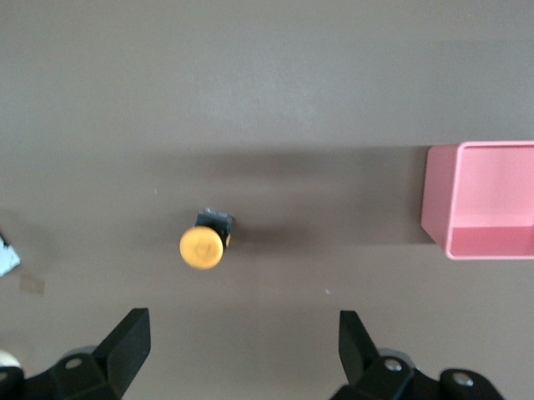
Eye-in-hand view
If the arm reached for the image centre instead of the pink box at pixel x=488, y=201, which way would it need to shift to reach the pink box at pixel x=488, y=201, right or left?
right
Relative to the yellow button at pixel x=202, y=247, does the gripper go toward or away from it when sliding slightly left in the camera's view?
toward
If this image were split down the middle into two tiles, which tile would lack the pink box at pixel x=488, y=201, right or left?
left
